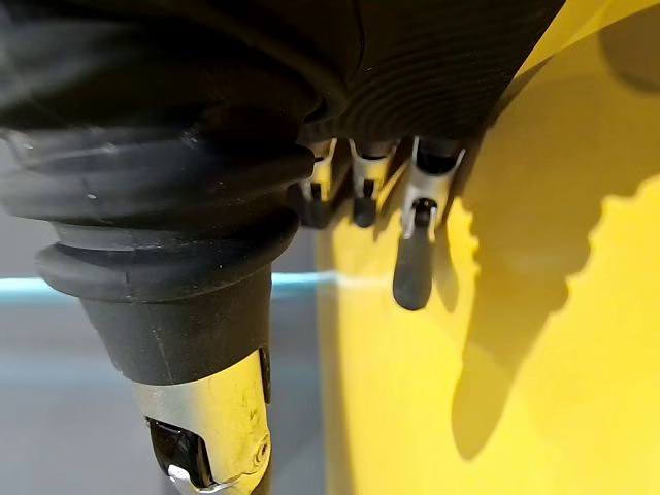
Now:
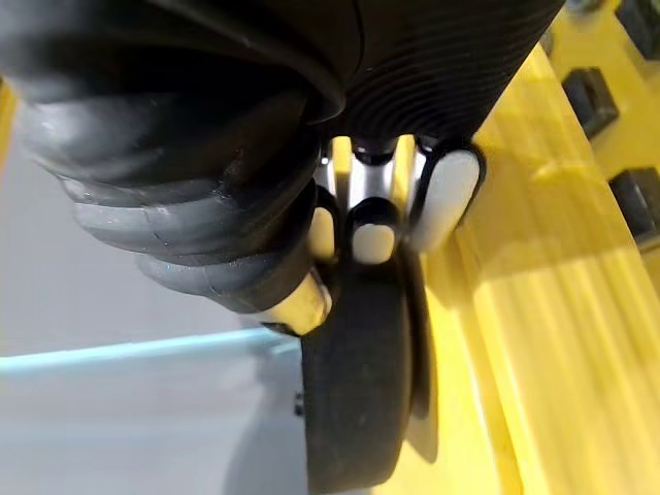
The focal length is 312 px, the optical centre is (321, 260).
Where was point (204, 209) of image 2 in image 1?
moved
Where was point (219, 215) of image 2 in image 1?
moved
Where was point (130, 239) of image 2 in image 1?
on the gripper
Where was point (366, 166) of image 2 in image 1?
moved
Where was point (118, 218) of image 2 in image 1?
moved
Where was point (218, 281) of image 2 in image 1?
moved
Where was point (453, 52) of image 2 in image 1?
on the gripper
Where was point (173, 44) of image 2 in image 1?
on the gripper
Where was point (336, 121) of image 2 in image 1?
on the gripper
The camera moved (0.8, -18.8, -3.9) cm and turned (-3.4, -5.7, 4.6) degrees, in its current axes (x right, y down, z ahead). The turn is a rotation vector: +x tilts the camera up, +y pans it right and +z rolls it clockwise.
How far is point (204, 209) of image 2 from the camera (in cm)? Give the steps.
Match in image 1: it moved, so can't triangulate
Estimated depth: about 6.1 cm
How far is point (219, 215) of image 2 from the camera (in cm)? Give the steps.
Match in image 1: it moved, so can't triangulate
Estimated depth: about 6.2 cm
